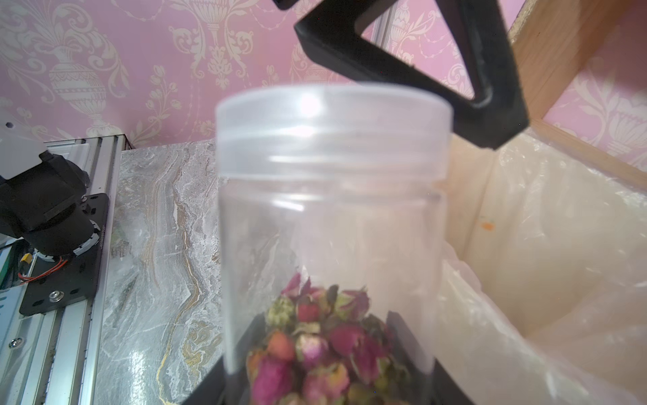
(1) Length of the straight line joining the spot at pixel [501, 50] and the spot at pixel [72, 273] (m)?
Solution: Just about 0.50 m.
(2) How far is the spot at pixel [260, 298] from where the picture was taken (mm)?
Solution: It's roughly 61 mm from the lens.
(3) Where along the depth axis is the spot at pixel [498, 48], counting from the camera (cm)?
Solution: Maybe 7 cm.
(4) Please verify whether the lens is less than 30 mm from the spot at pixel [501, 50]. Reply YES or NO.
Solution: NO
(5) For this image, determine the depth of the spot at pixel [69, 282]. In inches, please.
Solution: 12 in from the camera.
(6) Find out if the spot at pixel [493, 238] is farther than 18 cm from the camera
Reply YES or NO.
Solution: YES
